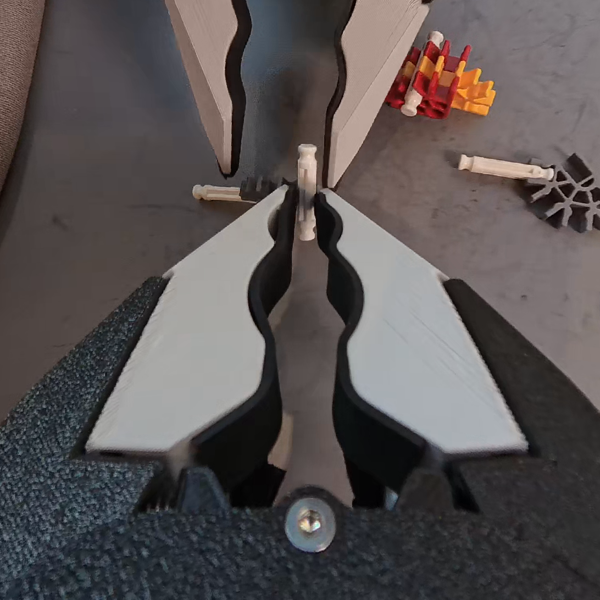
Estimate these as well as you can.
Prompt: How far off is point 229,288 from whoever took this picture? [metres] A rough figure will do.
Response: I'd say 0.09 m.

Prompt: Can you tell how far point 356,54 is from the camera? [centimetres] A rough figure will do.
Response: Estimated at 12 cm.

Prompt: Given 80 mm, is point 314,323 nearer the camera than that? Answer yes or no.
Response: No.

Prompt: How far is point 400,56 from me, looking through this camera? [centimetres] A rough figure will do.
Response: Maybe 12 cm.

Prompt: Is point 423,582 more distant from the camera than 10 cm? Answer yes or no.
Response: No.

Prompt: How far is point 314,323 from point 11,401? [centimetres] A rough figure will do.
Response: Best guess: 13 cm.

